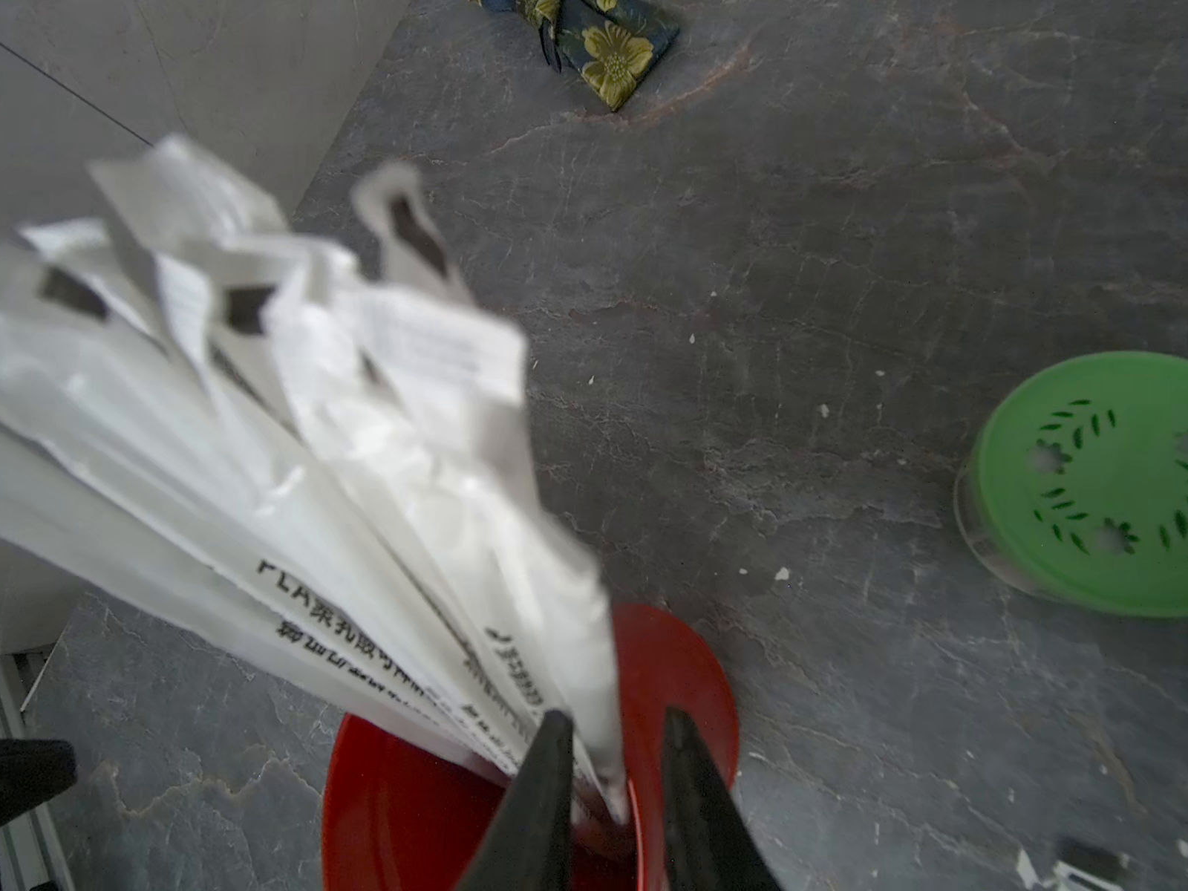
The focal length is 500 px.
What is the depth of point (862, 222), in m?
0.229
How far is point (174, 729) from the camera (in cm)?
33.9
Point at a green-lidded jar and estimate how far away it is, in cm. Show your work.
Location: (1138, 483)
Opposite edges: (1108, 613), (1170, 356)
Apparent size = √((1170 − 1108)² + (613 − 356)²) = 264 px
Real size ≈ 6.8 cm
Distance = focal length × real size ÷ apparent size = 500 × 6.8 ÷ 264 = 12.9 cm
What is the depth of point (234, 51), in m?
0.417
